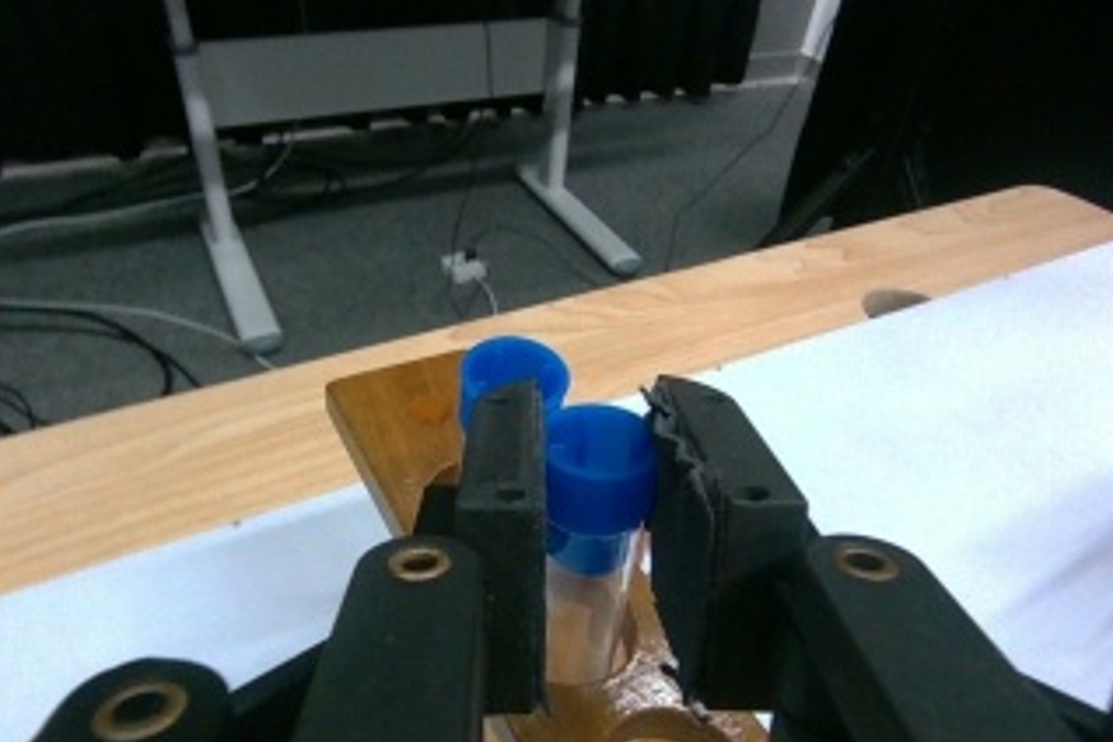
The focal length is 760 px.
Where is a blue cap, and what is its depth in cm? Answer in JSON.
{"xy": [600, 442], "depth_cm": 9.3}
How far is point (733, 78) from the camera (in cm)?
246.6
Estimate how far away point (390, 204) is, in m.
1.772
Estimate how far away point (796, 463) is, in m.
0.283
